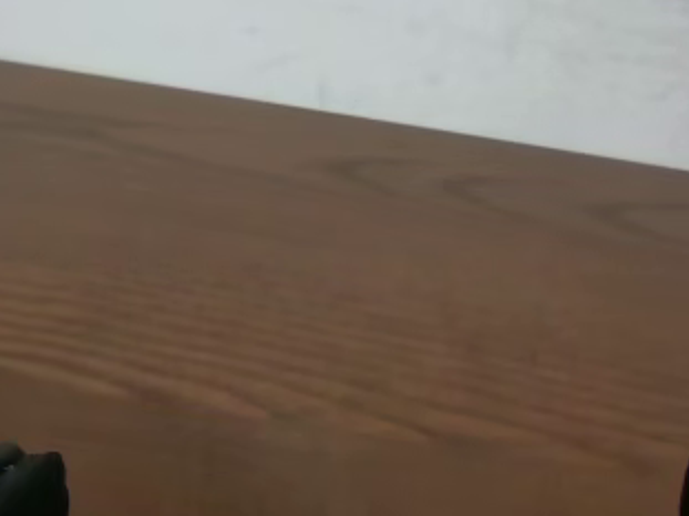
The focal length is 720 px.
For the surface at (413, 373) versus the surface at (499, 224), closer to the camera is the surface at (413, 373).
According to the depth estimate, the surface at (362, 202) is 490 mm from the camera.
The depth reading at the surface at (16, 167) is 474 mm.
